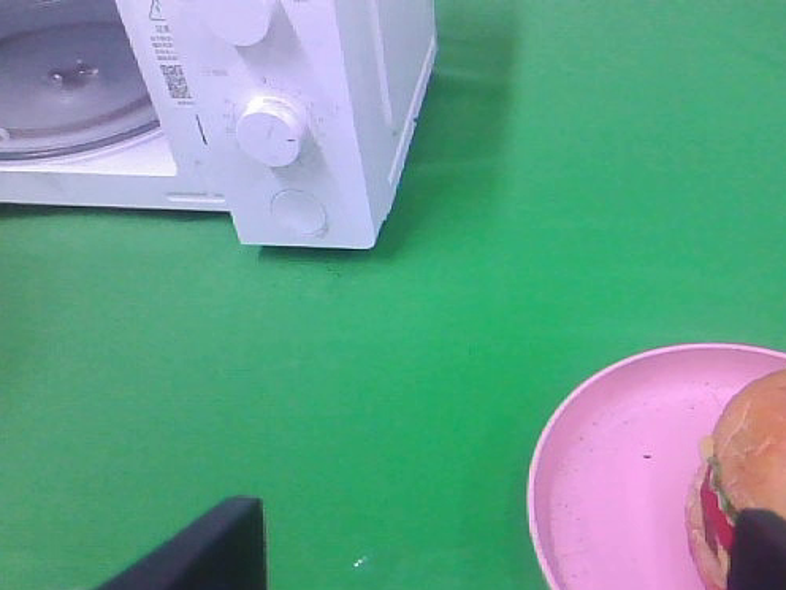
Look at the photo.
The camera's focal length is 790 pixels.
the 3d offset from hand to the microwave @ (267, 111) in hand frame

left: 124 mm; up: 38 mm; forward: 360 mm

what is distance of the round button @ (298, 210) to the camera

503 mm

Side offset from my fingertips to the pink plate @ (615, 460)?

right: 64 mm

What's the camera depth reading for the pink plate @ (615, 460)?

417 mm

